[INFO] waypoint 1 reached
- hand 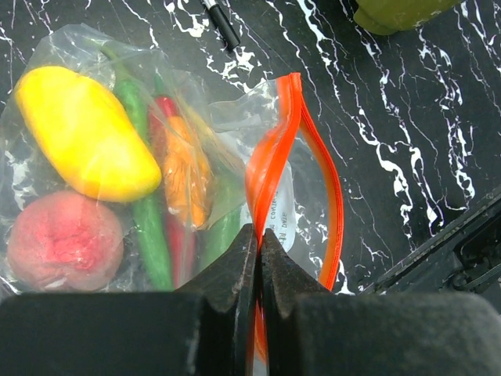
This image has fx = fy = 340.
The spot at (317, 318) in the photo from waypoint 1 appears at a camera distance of 32 mm.
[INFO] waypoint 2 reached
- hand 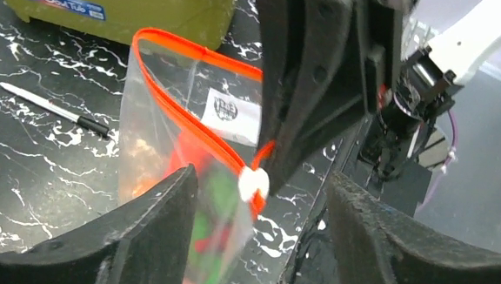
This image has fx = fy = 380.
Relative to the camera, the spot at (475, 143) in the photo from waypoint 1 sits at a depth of 443 mm.
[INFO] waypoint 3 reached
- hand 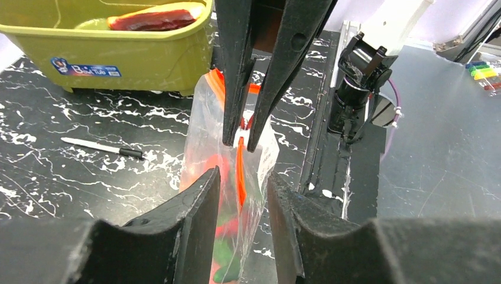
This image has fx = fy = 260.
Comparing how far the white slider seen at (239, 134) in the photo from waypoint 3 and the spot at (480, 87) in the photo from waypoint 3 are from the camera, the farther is the spot at (480, 87) in the photo from waypoint 3.
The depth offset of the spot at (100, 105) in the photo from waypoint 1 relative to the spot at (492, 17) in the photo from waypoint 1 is -236 mm.
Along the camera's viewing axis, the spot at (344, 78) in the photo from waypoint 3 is 494 mm out.
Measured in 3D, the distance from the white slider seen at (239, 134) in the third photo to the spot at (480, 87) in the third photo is 705 mm.
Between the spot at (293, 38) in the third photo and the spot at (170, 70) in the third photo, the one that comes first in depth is the spot at (293, 38) in the third photo.
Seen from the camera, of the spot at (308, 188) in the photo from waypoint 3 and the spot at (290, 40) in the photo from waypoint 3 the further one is the spot at (308, 188) in the photo from waypoint 3.
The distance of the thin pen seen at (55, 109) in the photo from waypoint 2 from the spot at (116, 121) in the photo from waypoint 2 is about 80 mm.
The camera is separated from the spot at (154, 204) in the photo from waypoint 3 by 419 mm.
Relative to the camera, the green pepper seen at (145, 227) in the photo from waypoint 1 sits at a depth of 259 mm.
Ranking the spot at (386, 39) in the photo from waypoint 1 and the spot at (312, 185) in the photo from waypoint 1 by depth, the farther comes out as the spot at (386, 39) in the photo from waypoint 1.
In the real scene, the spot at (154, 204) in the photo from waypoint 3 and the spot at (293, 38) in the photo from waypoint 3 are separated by 369 mm, point to point.
